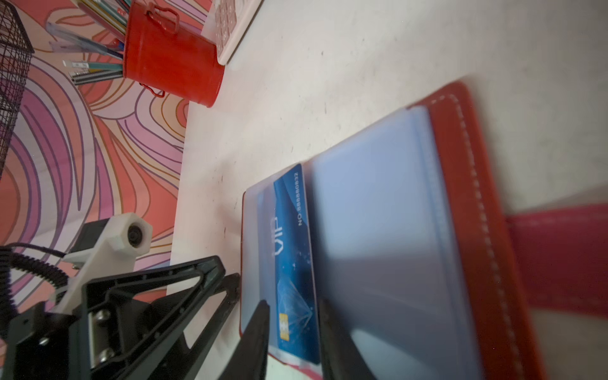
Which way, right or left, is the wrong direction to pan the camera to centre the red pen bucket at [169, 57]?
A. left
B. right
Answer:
B. right
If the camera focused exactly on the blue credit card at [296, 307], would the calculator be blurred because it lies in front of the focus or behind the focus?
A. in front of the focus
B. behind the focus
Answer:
B. behind the focus
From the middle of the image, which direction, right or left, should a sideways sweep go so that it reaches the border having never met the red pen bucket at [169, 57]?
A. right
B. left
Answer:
A. right
